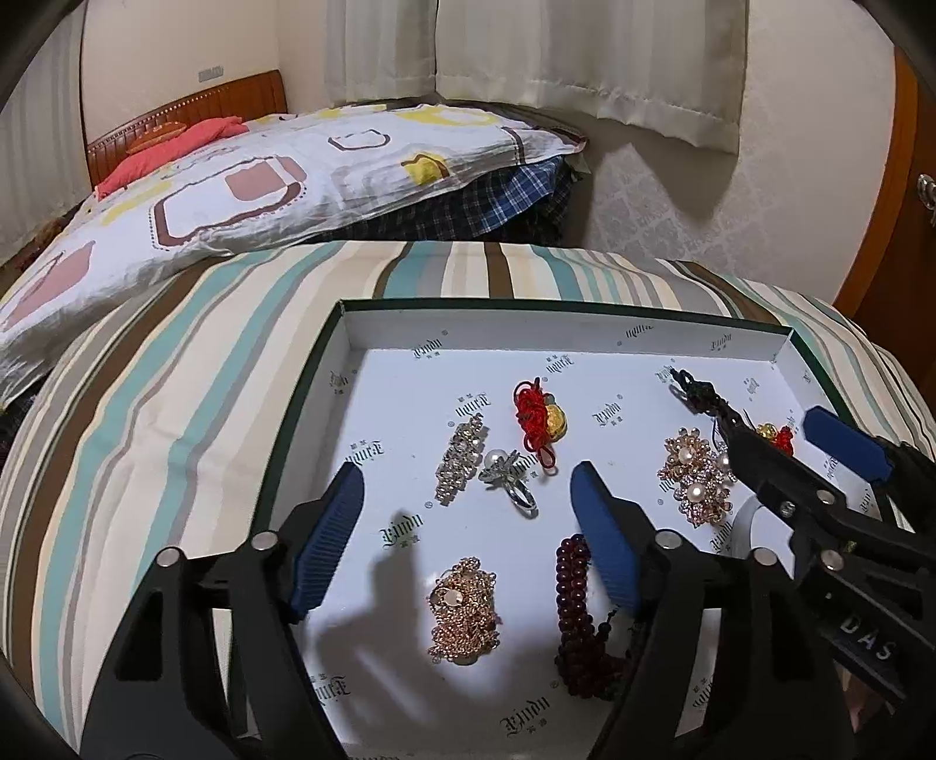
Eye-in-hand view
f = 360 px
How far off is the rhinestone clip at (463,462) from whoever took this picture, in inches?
6.3in
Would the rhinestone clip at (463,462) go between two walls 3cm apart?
yep
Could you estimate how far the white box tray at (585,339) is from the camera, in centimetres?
20.9cm
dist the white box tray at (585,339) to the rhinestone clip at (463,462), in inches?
4.2in
